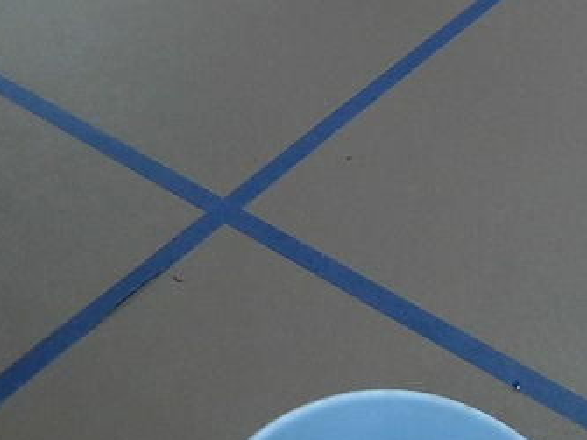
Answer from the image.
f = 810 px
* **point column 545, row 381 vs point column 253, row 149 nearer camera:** point column 545, row 381
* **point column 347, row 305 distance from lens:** 29.0 cm
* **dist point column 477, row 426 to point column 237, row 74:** 27.0 cm
